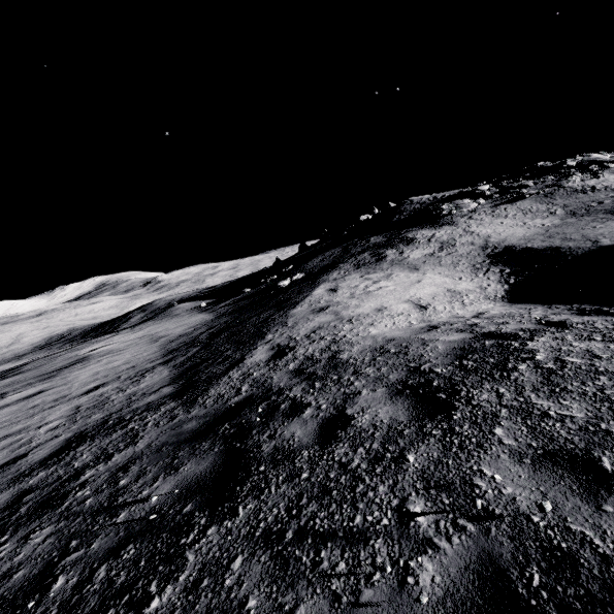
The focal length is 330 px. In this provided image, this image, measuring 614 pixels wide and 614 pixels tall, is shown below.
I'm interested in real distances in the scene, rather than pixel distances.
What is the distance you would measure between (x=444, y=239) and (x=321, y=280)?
7.79 m

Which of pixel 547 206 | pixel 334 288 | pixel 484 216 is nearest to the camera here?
pixel 334 288

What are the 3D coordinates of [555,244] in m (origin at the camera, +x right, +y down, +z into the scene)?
(9.54, -2.40, 13.01)

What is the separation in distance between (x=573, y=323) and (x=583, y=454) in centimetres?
369

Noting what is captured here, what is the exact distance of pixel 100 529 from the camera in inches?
114

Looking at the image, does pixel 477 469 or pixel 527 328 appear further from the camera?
pixel 527 328

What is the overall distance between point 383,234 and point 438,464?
26429 millimetres

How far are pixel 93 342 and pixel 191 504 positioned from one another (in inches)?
885

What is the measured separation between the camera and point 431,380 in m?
3.92

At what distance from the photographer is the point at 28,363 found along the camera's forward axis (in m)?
17.7

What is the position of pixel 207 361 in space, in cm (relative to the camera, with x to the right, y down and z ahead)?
(-258, 143, 846)

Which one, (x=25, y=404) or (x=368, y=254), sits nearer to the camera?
(x=25, y=404)

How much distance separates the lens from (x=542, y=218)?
59.8 ft

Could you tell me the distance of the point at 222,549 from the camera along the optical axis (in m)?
2.24

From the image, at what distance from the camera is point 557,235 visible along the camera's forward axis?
46.5 feet

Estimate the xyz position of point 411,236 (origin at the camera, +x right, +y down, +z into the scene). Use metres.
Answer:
(6.75, -4.53, 21.83)

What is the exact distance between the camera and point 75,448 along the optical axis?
5223mm

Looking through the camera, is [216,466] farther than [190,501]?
Yes

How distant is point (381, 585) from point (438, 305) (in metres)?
7.95

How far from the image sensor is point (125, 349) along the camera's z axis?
15.2 m

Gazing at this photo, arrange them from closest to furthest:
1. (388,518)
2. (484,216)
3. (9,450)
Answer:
(388,518), (9,450), (484,216)

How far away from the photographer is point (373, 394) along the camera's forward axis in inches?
157

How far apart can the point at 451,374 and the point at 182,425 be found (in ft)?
12.6
